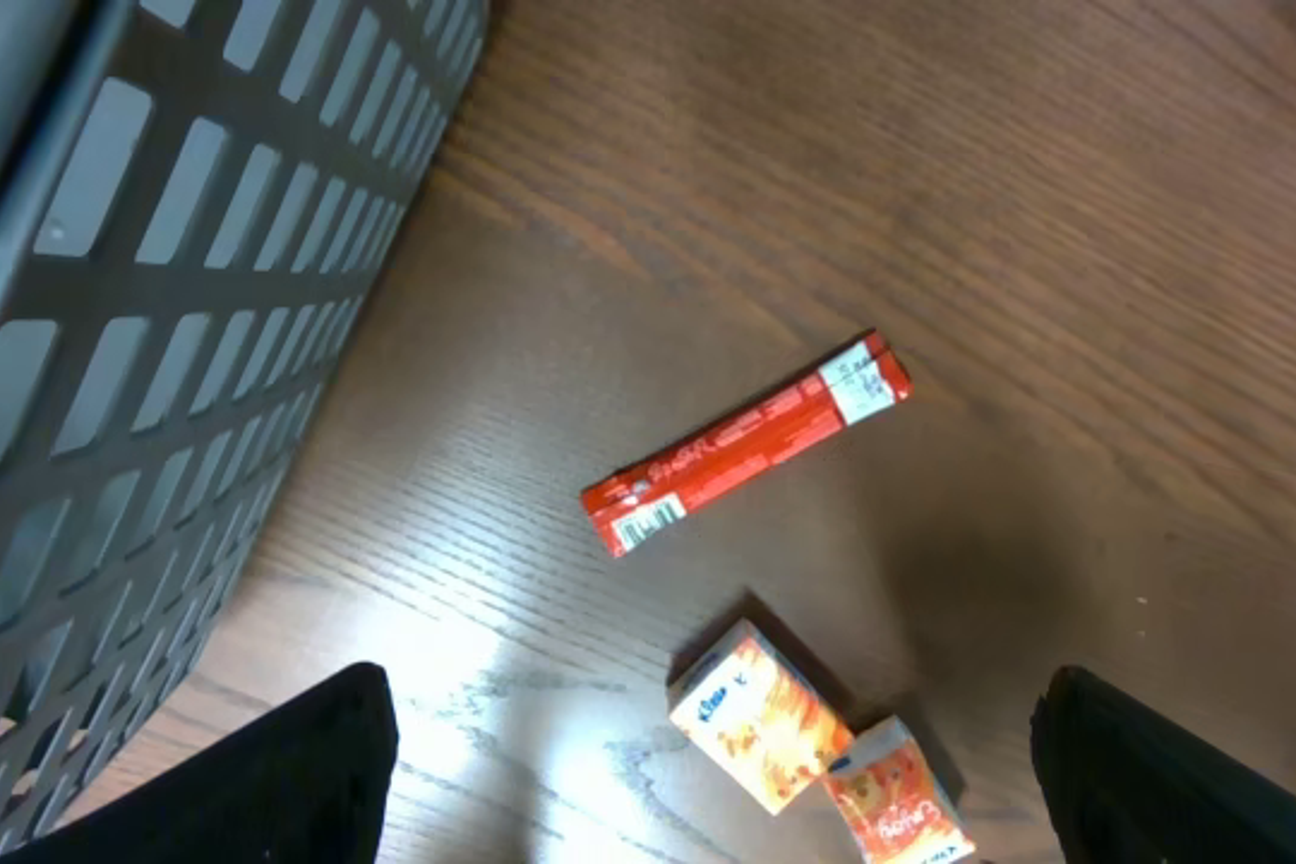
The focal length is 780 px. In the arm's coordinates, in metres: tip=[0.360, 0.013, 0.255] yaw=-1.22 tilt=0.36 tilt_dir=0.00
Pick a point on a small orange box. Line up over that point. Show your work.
Small orange box: at (754, 716)
Spot straight below the gripper: (631, 435)
Error right in the picture ≈ 0.055 m
Error up in the picture ≈ -0.126 m
Picture right, in the arm's axes = (cos(yaw), sin(yaw)) = (cos(-1.22), sin(-1.22)) = (0.344, -0.939)
Picture up, in the arm's axes = (-sin(yaw), cos(yaw)) = (0.939, 0.344)
Move = error right × picture right + error up × picture up = 0.055 × (0.344, -0.939) + (-0.126) × (0.939, 0.344) = (-0.099, -0.095) m
Goal = tip + move = (0.360, 0.013) + (-0.099, -0.095) = (0.261, -0.082) m
Distance to move = √((-0.099)² + (-0.095)²) = 0.137 m
Lined up already (within 0.02 m)? 0.137 ≥ 0.02, so no
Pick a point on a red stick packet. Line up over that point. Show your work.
Red stick packet: at (855, 385)
Spot straight below the gripper: (631, 435)
Error right in the picture ≈ 0.102 m
Error up in the picture ≈ 0.025 m
Picture right, in the arm's axes = (cos(yaw), sin(yaw)) = (cos(-1.22), sin(-1.22)) = (0.344, -0.939)
Picture up, in the arm's axes = (-sin(yaw), cos(yaw)) = (0.939, 0.344)
Move = error right × picture right + error up × picture up = 0.102 × (0.344, -0.939) + 0.025 × (0.939, 0.344) = (0.059, -0.087) m
Goal = tip + move = (0.360, 0.013) + (0.059, -0.087) = (0.419, -0.074) m
Distance to move = √(0.059² + (-0.087)²) = 0.105 m
Lined up already (within 0.02 m)? 0.105 ≥ 0.02, so no
